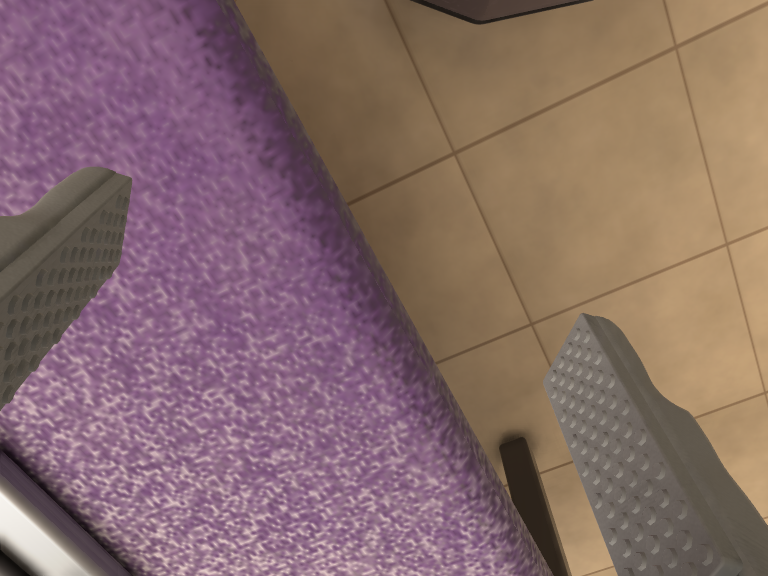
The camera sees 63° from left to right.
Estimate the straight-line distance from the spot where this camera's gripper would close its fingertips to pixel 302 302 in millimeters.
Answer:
146

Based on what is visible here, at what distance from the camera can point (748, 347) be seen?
3.923ft

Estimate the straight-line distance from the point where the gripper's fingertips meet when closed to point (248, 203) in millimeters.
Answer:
134

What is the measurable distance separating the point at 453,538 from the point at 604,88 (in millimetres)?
810

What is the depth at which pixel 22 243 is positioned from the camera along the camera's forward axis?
9.7cm

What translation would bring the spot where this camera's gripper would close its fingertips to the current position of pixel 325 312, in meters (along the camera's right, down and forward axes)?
(-0.021, 0.011, 0.145)

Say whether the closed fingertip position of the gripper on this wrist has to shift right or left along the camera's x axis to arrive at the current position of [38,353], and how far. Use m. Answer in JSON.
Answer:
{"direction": "left", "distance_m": 0.052}

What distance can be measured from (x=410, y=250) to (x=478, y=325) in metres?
0.20

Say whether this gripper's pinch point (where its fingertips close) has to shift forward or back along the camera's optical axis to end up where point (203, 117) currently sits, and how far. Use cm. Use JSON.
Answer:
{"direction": "forward", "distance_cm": 10.2}

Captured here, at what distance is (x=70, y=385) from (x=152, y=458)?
0.06 meters

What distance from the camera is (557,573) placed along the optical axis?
1.01m

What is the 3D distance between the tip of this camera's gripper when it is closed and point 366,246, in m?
0.15

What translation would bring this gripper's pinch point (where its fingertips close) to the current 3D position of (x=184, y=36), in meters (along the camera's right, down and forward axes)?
(-0.068, -0.094, 0.090)

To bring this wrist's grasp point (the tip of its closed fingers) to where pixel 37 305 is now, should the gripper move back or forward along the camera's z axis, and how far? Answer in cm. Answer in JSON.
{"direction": "back", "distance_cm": 4.8}

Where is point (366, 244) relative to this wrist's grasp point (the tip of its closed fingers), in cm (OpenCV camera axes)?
(-0.2, -2.1, 15.3)

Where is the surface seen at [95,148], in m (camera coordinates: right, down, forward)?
(-0.116, -0.056, 0.253)

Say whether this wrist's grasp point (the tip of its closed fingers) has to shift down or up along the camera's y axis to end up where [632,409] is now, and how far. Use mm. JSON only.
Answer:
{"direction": "down", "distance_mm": 23}

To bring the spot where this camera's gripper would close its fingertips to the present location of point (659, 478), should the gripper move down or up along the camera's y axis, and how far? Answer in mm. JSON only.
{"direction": "down", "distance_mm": 32}

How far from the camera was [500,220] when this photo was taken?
1.07 meters

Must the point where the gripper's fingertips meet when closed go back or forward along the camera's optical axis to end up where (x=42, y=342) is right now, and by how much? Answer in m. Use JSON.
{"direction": "back", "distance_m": 0.040}
